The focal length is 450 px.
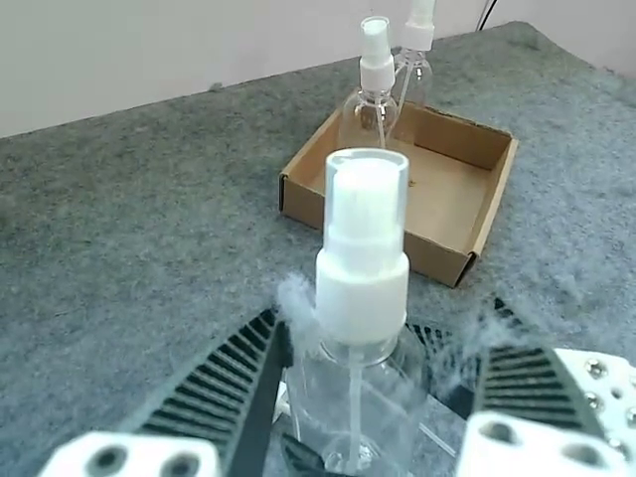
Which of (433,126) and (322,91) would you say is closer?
(433,126)

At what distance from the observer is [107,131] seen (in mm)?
413

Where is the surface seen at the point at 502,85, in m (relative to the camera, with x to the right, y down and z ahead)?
(0.217, -0.176, 0.528)

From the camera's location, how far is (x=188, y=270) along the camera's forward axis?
319 mm

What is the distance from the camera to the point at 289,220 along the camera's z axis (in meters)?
0.359

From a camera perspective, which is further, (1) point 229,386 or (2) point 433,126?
(2) point 433,126

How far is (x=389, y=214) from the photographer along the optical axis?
0.317 feet

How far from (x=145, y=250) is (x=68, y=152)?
13.8 centimetres

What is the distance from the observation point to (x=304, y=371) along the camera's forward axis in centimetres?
12.0

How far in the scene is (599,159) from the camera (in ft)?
1.460

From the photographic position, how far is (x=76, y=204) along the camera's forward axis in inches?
13.94

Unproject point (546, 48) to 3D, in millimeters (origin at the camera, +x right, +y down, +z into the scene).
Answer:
(308, -253, 606)

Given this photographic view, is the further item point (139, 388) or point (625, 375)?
point (139, 388)

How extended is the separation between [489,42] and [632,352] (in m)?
0.455

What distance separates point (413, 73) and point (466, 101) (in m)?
0.172

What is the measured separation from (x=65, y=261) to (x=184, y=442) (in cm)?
28.5

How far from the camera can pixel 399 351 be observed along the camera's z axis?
0.359ft

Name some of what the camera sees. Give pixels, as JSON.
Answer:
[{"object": "bottle", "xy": [353, 401]}]
